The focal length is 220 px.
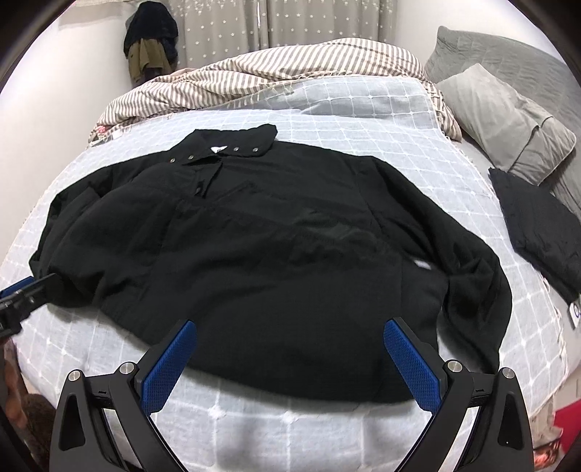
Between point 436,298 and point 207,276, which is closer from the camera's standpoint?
point 436,298

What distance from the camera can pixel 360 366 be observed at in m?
0.14

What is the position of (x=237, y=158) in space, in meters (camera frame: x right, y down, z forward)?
(-0.100, -0.180, 0.392)

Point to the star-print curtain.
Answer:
(327, 22)

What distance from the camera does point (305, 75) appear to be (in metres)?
0.60

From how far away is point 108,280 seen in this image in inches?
6.86

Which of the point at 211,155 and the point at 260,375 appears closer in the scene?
the point at 260,375

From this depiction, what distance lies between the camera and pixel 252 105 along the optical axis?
26.52 inches

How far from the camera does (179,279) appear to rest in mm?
197

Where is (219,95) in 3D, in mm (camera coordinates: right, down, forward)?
(-272, -602, 669)

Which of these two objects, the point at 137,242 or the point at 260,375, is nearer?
the point at 260,375

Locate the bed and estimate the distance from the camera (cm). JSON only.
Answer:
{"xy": [362, 116], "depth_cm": 61.9}

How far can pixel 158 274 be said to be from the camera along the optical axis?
196 mm

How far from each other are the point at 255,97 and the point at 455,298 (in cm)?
81.6

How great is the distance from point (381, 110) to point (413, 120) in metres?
0.12

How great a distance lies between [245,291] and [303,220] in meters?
0.11

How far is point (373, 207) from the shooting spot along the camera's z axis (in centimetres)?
27.1

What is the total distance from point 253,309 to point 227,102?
0.82 metres

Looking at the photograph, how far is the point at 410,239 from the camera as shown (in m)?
0.24
